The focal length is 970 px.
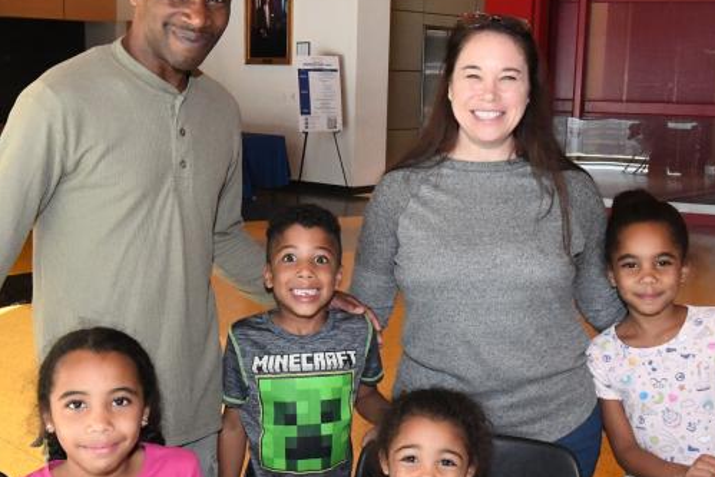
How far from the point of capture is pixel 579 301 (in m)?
2.30

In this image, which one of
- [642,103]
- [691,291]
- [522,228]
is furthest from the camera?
[642,103]

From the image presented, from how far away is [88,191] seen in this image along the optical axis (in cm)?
194

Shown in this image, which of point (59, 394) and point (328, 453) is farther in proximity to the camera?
point (328, 453)

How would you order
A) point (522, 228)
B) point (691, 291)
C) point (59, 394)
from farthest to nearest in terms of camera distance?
point (691, 291)
point (522, 228)
point (59, 394)

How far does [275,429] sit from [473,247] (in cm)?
59

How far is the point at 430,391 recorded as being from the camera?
1909 millimetres

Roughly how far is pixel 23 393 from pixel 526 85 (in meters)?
3.36

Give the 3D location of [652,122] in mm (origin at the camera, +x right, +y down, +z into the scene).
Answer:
(2891, -1134, 9596)

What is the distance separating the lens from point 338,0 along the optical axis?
37.7 ft

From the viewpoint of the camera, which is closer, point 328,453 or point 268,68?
point 328,453

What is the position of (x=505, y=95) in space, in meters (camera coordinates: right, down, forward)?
(0.30, -0.30, 2.02)

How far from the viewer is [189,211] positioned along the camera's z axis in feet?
6.73

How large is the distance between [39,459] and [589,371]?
242 cm

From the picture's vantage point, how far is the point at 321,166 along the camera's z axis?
477 inches

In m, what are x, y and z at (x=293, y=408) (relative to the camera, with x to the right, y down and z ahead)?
(-0.14, 0.37, 2.12)

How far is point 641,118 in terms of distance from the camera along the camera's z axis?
963 centimetres

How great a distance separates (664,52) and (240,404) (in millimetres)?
8352

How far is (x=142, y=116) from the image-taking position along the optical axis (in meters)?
1.97

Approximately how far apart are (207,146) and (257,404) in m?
0.58

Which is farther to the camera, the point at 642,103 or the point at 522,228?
the point at 642,103

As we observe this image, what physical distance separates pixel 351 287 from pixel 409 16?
10741 millimetres

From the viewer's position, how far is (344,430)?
7.13ft
